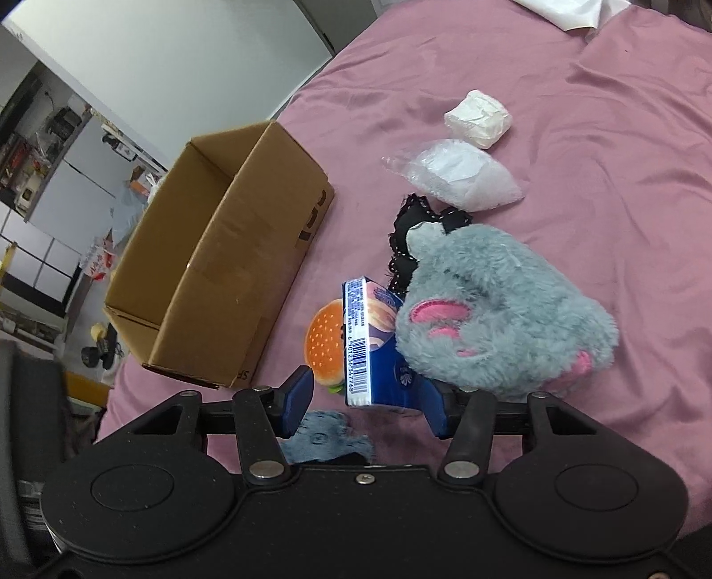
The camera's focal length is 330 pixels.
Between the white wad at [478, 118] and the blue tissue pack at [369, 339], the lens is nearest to the blue tissue pack.
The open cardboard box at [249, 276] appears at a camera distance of 0.230m.
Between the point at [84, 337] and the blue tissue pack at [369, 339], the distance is 2.460m.
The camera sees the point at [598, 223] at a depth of 0.163m.
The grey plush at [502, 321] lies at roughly 0.121m from the camera.
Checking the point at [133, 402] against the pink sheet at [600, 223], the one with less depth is the pink sheet at [600, 223].
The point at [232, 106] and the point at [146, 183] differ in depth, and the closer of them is the point at [232, 106].
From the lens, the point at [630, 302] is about 0.134m away.
